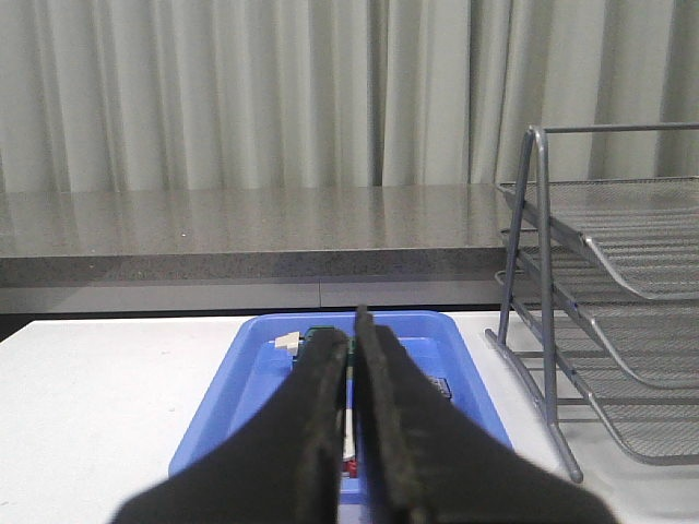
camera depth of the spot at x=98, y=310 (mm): 769
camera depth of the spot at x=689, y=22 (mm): 1197
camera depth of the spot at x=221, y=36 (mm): 1228
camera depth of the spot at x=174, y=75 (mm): 1253
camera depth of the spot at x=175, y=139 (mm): 1304
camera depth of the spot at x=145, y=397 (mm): 557
